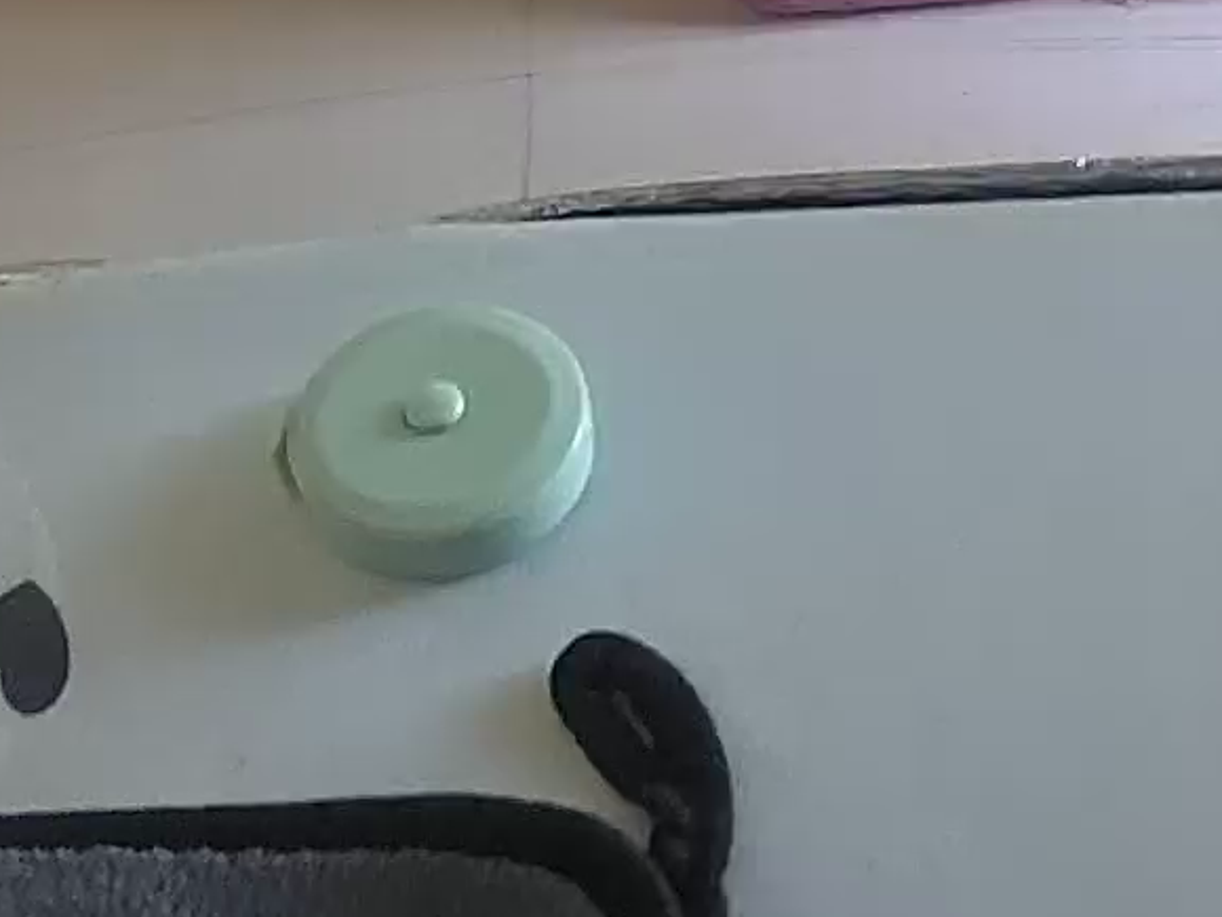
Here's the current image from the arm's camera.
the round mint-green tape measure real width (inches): 2
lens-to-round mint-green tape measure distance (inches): 10
